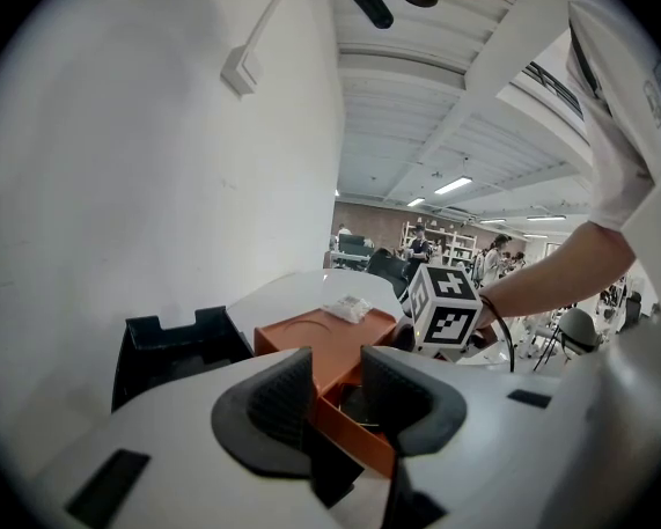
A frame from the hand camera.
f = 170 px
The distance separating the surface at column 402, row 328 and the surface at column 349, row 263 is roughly 146.9 inches.
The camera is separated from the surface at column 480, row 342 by 7.9 inches.
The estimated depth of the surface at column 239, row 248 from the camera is 17.7 inches.
